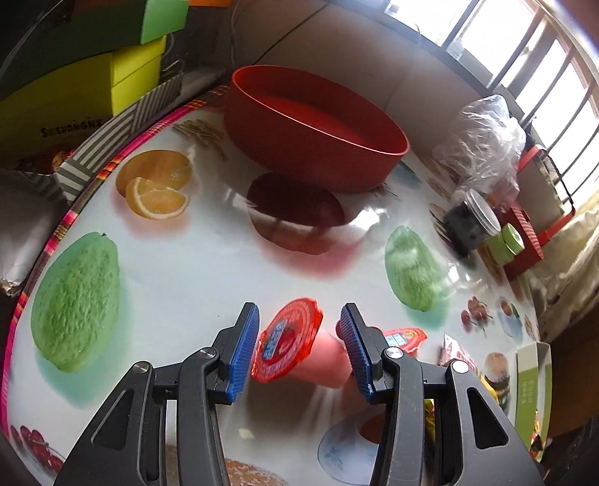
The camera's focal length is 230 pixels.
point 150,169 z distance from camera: 15cm
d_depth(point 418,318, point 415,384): 11cm
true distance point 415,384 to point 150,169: 21cm
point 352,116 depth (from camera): 29cm
